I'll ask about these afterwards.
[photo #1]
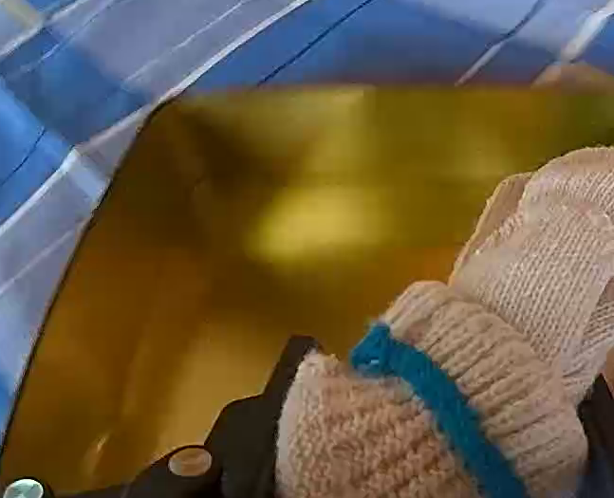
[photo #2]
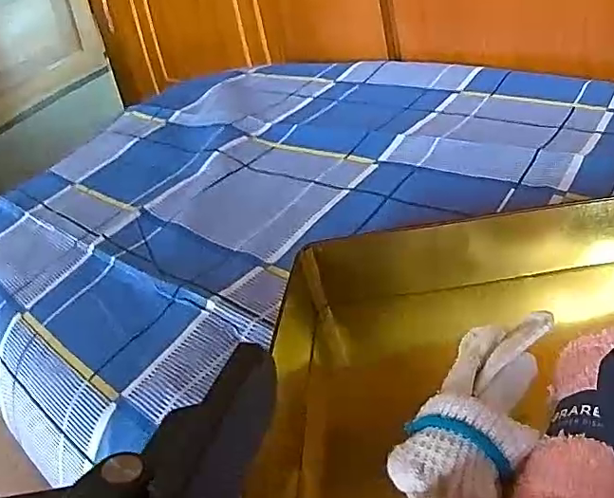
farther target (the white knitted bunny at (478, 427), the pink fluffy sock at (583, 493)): The white knitted bunny
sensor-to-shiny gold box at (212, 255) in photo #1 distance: 25.1 cm
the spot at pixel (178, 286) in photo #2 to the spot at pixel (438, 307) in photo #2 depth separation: 7.8 cm
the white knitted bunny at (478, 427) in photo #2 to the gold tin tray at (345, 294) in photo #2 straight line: 16.4 cm
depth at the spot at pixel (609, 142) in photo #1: 21.3 cm
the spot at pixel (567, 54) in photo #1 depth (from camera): 28.4 cm
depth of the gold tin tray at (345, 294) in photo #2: 37.8 cm
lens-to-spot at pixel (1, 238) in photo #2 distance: 59.5 cm
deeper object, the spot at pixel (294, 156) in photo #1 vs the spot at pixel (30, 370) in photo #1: The spot at pixel (294, 156) in photo #1
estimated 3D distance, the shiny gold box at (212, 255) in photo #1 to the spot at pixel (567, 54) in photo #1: 21.5 cm
